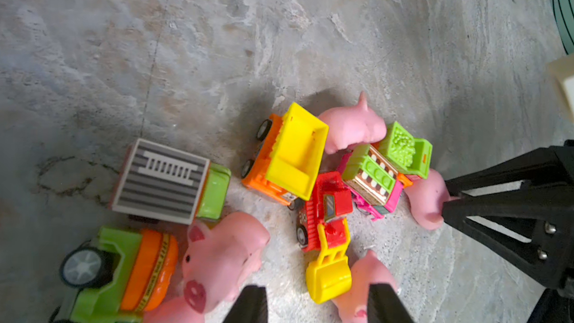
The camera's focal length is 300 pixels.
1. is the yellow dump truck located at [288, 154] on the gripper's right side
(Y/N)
N.
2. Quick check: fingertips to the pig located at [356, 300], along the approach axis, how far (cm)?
5 cm.
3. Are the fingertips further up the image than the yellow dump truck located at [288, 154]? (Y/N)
N.
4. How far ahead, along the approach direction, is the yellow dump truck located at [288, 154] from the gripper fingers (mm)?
71 mm.
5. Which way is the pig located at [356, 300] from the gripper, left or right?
Right.
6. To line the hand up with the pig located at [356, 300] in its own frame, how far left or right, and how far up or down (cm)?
Right 2 cm; down 7 cm.
